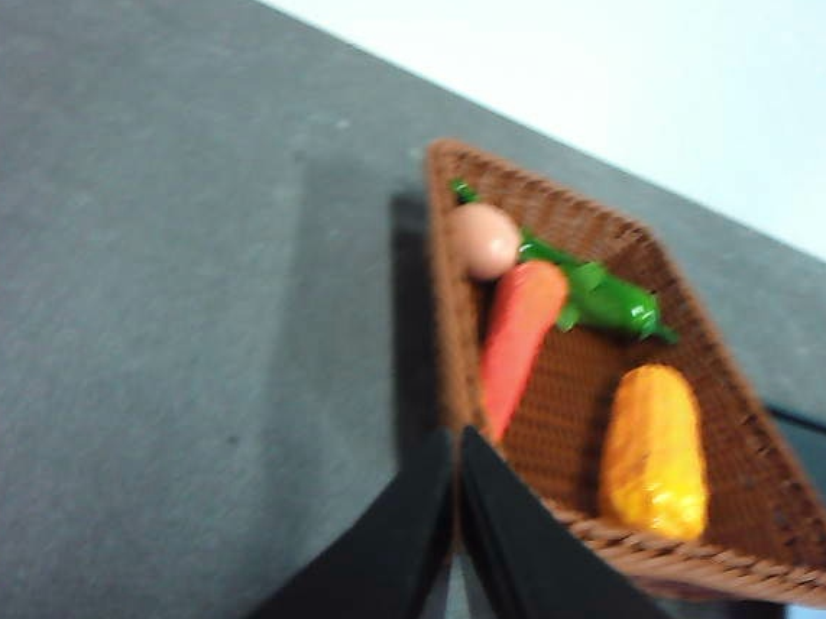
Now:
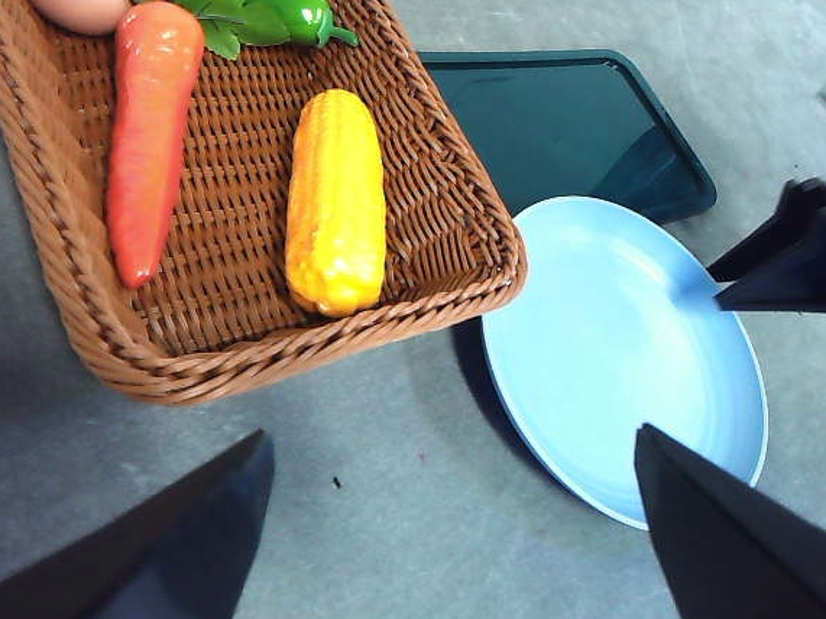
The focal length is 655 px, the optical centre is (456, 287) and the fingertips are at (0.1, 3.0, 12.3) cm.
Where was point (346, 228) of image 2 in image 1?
[677, 465]
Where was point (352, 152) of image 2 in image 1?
[679, 411]
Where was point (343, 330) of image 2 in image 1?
[675, 549]
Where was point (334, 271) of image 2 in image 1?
[662, 498]
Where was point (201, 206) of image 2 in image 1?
[525, 422]
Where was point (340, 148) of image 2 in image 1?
[668, 404]
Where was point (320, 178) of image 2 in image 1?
[650, 420]
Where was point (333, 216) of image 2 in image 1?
[664, 450]
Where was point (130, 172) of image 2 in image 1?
[499, 364]
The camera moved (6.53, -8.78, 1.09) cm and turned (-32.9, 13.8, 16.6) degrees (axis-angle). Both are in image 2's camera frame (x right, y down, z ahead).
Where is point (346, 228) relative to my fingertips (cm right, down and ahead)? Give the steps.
Same point in image 1: (677, 465)
Lens distortion: small
With the camera's turn undone = (677, 465) rotated by (32.9, -13.8, -16.6) degrees = (499, 34)
Shift in y = 34 − 228 = -194 px
Pixels from centre = 34 − 287 = -253 px
Depth = (focal length × move down − pixels from centre × move ahead) / shift = (655 × (-8.78) − (-253) × 1.09) / (-194) = (-5750.9 − (-275.77)) / (-194) = -5475.13 / (-194) = 28.2 cm
Right of the camera = (x − centre x) × depth / focal length = (346 − 456) × 28.2 / 655 = -4.7 cm
Down from the camera = (y − centre y) × depth / focal length = (228 − 287) × 28.2 / 655 = -2.5 cm
Offset = (right, down, depth) − fingertips = (-4.7, -2.5, 28.2) − (0.1, 3.0, 12.3) = (-4.8, -5.5, 15.9) cm
If I closed now, would that point be between the fingertips? no
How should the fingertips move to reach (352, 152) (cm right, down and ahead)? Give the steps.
Same point in image 1: (679, 411)
Lens distortion: small
With the camera's turn undone = (679, 411) rotated by (32.9, -13.8, -16.6) degrees = (492, -23)
Shift in y = -23 − 152 = -175 px
Pixels from centre = -23 − 287 = -310 px
Depth = (focal length × move down − pixels from centre × move ahead) / shift = (655 × (-8.78) − (-310) × 1.09) / (-175) = (-5750.9 − (-337.9)) / (-175) = -5413 / (-175) = 30.9 cm
Right of the camera = (x − centre x) × depth / focal length = (352 − 456) × 30.9 / 655 = -4.9 cm
Down from the camera = (y − centre y) × depth / focal length = (152 − 287) × 30.9 / 655 = -6.4 cm
Offset = (right, down, depth) − fingertips = (-4.9, -6.4, 30.9) − (0.1, 3.0, 12.3) = (-5.0, -9.4, 18.6) cm
If I closed now, would that point be between the fingertips? no
